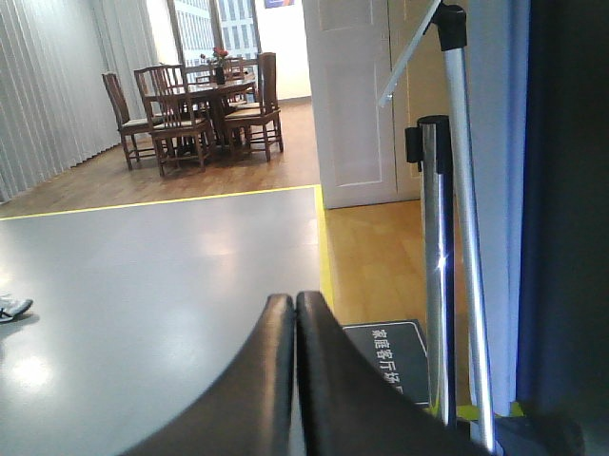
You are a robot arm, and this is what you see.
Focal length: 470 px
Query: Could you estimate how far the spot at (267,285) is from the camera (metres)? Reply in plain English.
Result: Maybe 2.12 m.
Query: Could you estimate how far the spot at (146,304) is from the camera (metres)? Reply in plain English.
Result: Maybe 2.11 m.
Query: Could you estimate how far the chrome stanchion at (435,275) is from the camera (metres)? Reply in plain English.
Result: Maybe 0.93 m.
